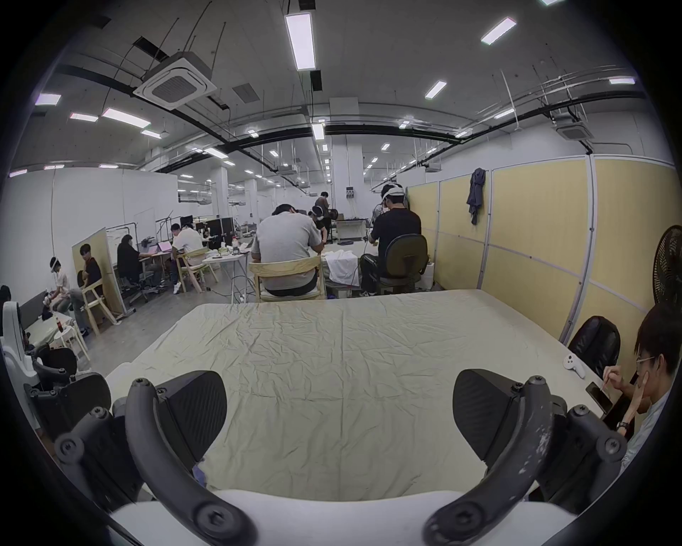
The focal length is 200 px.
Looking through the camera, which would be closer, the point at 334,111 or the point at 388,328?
the point at 388,328

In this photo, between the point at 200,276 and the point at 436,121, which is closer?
the point at 200,276

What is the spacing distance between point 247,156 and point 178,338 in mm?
8430

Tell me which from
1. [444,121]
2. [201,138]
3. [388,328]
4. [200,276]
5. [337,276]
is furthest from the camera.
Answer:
[444,121]

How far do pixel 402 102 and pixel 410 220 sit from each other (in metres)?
6.735

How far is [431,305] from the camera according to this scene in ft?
3.463

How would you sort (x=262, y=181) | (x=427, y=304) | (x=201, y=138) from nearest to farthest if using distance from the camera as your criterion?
(x=427, y=304), (x=201, y=138), (x=262, y=181)

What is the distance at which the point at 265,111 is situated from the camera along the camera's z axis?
483.2cm

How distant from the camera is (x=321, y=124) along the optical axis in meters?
4.363

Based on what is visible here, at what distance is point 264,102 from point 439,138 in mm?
5899

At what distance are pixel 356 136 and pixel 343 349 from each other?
707.9cm

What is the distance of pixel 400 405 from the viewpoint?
0.483 m

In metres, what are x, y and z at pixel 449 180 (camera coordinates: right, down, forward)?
(1.264, -1.096, 1.982)

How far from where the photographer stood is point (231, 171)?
7.096 metres

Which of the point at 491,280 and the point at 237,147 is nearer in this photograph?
the point at 491,280

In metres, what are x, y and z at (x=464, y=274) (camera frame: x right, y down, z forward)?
(1.277, 0.006, 1.849)

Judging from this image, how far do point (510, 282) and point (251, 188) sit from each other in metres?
8.586

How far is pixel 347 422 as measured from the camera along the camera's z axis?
444 millimetres

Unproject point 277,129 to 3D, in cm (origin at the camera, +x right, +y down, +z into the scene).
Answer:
(-207.8, -471.5, 532.0)

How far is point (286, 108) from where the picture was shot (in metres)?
4.755

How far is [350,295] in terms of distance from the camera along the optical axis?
231.8 centimetres

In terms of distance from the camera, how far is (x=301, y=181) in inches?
284.69

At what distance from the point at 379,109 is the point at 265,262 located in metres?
7.422
